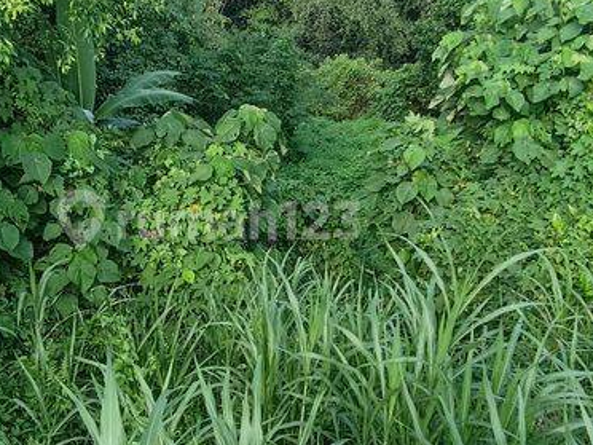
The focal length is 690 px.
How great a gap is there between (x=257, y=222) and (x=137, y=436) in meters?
2.03

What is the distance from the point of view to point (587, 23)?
4.03 m

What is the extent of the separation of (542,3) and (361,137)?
192 inches

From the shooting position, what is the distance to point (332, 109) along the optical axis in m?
11.9

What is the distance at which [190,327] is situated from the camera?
2940mm

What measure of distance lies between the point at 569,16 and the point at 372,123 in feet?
18.8

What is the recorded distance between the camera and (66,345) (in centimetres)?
278

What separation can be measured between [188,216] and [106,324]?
0.87 m

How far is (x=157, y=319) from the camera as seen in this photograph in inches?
120

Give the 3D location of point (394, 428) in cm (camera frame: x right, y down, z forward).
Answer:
(29, 62, 215)

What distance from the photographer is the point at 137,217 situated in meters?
3.62

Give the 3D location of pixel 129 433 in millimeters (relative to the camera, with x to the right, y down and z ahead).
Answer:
(-547, 691, 2220)

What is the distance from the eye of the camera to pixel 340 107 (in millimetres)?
12361

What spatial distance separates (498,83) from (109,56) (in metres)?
4.55

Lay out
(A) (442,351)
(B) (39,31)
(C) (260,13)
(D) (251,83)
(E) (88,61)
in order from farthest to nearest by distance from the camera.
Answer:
(C) (260,13) > (D) (251,83) > (E) (88,61) > (B) (39,31) > (A) (442,351)

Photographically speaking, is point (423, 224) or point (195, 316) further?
point (423, 224)

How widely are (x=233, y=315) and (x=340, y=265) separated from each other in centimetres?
150

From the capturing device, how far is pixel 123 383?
8.24 feet

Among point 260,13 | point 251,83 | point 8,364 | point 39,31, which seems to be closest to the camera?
point 8,364

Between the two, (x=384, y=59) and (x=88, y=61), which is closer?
(x=88, y=61)

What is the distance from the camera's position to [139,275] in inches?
139

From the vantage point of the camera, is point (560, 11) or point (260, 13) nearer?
point (560, 11)

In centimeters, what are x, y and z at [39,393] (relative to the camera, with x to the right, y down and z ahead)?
(-89, 59, 232)
